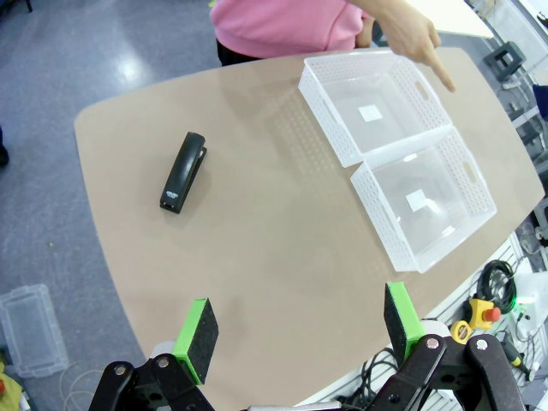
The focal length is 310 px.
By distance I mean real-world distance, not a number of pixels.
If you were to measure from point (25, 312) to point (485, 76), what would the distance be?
401.0 centimetres

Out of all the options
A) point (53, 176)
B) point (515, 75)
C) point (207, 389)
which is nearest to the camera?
point (207, 389)

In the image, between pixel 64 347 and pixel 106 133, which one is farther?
pixel 64 347

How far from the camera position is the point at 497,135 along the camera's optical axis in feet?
2.512

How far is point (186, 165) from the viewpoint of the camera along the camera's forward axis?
43.2 centimetres

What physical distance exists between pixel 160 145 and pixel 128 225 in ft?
0.468

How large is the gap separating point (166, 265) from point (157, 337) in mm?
108

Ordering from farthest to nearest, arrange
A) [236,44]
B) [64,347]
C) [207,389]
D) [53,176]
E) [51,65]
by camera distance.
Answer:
[51,65], [53,176], [64,347], [236,44], [207,389]

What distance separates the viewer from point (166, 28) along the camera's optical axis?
5.492 feet

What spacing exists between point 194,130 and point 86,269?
103.4 centimetres

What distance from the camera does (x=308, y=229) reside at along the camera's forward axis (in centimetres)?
51.1

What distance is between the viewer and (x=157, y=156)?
18.87 inches

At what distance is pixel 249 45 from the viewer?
2.198ft

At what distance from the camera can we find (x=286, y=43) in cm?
63.9

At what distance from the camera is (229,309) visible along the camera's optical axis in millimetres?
441

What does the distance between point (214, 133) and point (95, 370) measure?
3.880 ft

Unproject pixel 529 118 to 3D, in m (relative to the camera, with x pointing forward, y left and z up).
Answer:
(1.648, -1.862, 0.670)

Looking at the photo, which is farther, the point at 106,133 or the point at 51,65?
the point at 51,65

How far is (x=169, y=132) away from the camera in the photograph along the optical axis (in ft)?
1.627

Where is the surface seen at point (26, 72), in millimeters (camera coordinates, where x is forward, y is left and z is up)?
(1337, 1551, 858)

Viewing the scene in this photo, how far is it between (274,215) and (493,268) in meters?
0.712

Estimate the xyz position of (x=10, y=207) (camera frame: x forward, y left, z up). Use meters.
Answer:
(1.131, 1.305, 0.012)

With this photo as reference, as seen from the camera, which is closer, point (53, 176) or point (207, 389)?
point (207, 389)
